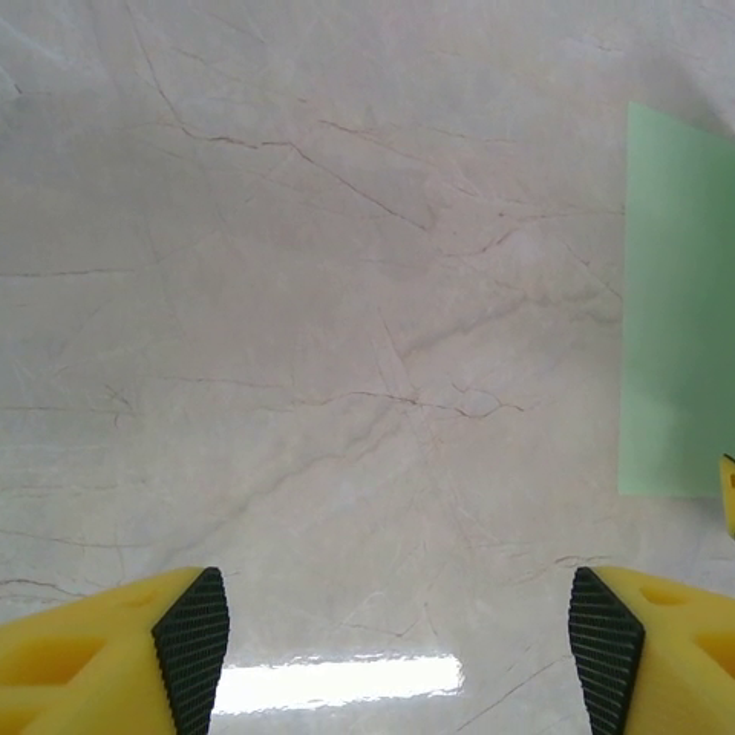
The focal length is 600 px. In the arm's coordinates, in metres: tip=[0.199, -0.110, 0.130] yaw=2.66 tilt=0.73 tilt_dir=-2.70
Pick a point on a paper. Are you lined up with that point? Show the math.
Paper: pixel (726, 325)
Going straight down, the gripper lands at: (226, 513)
Error right in the picture ~ 0.256 m
Error up in the picture ~ 0.080 m
Picture right, in the arm's axes = (cos(yaw), sin(yaw)) = (cos(2.66), sin(2.66)) = (-0.886, 0.463)
Picture up, in the arm's axes = (-sin(yaw), cos(yaw)) = (-0.463, -0.886)
Move = error right * picture right + error up * picture up = 0.256 * (-0.886, 0.463) + 0.080 * (-0.463, -0.886) = (-0.264, 0.048) m
Goal = tip + move = (0.199, -0.110) + (-0.264, 0.048) = (-0.065, -0.062) m
Length of the move = sqrt((-0.264)**2 + 0.048**2) = 0.268 m
Lined up (within 0.02 m)? 0.268 >= 0.02, so no
